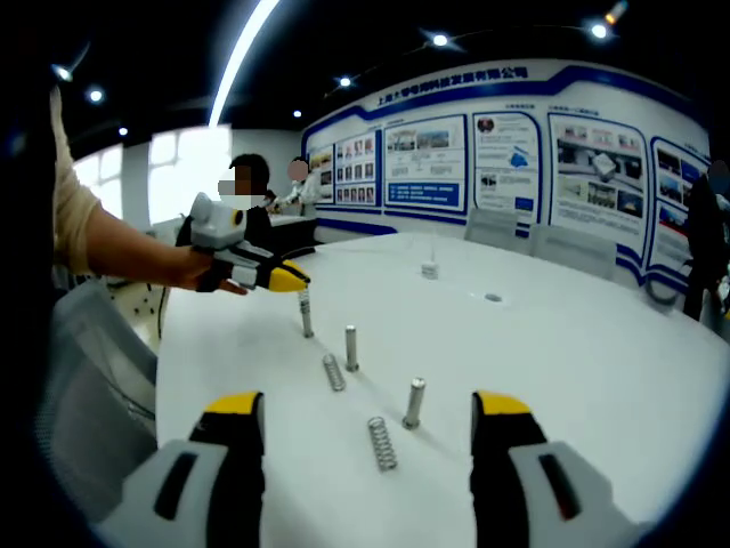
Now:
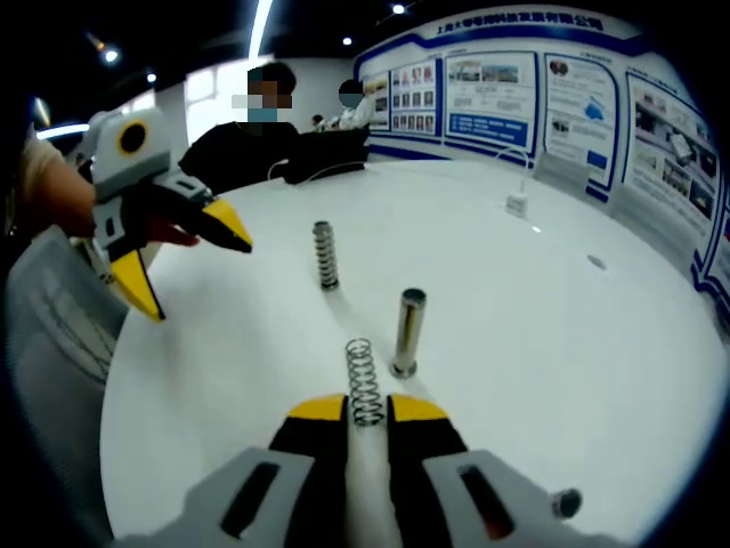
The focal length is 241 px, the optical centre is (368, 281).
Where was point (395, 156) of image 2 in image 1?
[339, 229]
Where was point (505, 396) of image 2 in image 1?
[407, 374]
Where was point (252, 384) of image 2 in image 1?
[275, 382]
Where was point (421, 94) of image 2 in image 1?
[362, 166]
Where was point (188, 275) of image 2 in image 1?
[206, 333]
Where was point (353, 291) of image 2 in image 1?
[320, 337]
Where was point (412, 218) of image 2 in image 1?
[352, 292]
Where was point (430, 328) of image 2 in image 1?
[364, 349]
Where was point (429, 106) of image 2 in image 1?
[369, 178]
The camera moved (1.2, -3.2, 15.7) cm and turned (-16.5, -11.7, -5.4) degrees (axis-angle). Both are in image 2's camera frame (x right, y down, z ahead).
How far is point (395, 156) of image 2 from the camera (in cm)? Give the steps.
Match in image 1: (339, 229)
Lens distortion: too large to triangulate
Depth by eye ≈ 338.6 cm
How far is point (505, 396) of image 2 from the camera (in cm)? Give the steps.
Match in image 1: (407, 374)
Lens distortion: too large to triangulate
Depth by eye ≈ 11.4 cm
